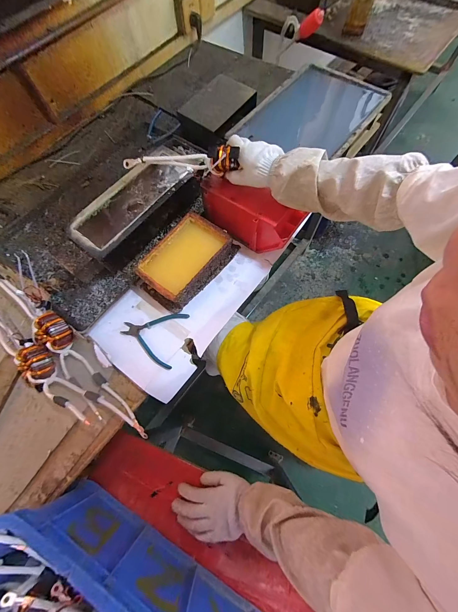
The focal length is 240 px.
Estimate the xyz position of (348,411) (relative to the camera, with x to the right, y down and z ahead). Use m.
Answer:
(0.134, 0.119, 0.275)

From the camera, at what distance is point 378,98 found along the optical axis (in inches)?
30.57

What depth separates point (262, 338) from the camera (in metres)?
0.527

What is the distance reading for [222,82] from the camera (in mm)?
751

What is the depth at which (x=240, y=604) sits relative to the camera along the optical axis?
43.6cm

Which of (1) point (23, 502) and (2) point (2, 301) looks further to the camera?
(2) point (2, 301)

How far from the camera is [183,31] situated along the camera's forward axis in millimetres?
945

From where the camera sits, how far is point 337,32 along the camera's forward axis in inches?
39.94

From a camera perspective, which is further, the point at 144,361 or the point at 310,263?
the point at 310,263

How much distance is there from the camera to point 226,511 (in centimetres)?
46.6

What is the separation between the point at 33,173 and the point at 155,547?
40.81 inches

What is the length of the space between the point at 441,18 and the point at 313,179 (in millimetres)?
1374

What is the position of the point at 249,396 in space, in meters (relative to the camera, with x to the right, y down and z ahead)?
(0.043, 0.187, 0.509)

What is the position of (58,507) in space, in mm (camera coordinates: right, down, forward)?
(-294, 345, 421)

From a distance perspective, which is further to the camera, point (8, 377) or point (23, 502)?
point (8, 377)

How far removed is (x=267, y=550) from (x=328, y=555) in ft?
0.490

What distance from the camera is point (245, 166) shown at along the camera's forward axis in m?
0.473

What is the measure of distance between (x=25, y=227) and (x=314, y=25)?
51.93 inches

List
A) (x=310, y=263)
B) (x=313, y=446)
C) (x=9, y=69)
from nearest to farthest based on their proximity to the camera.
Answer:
(x=313, y=446)
(x=9, y=69)
(x=310, y=263)

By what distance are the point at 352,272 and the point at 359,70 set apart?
0.918 metres

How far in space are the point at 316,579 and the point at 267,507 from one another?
129mm

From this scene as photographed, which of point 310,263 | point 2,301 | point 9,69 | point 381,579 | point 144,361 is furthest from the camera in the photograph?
point 310,263

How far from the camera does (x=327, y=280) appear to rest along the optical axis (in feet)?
4.788
